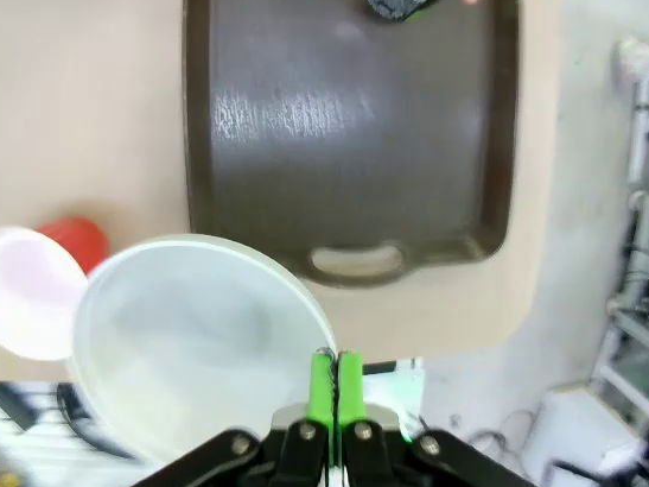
Compared with point column 370, row 136, point column 506, row 288 is farther from the lens by 0.08 meters.
From the viewpoint of this photo, point column 470, row 358 is 1.62 meters away.
The picture puts point column 469, row 383 at a depth of 1.67 meters.
